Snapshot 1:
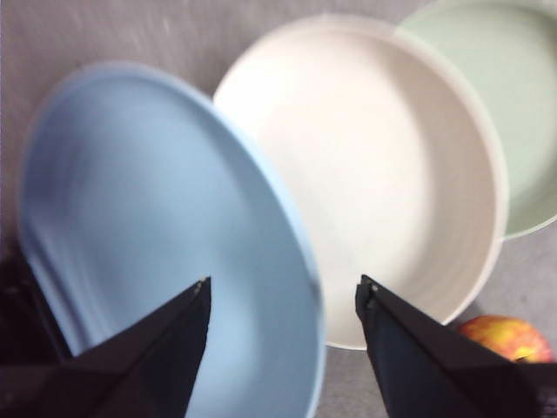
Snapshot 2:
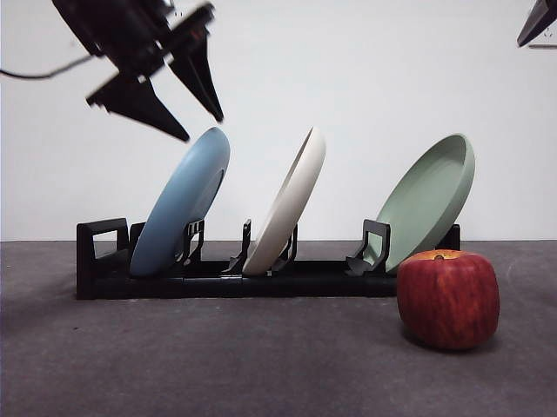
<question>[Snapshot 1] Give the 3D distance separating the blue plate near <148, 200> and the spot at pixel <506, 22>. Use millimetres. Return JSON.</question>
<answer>{"value_mm": 300}</answer>
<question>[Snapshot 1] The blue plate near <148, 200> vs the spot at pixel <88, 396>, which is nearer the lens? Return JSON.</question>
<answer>{"value": "spot at pixel <88, 396>"}</answer>
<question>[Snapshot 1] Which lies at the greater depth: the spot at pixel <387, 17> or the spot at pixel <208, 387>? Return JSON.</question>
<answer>{"value": "spot at pixel <387, 17>"}</answer>
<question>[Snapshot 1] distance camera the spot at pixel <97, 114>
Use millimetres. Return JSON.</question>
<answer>{"value_mm": 197}</answer>
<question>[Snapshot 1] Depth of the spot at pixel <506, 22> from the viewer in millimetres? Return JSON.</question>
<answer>{"value_mm": 309}</answer>
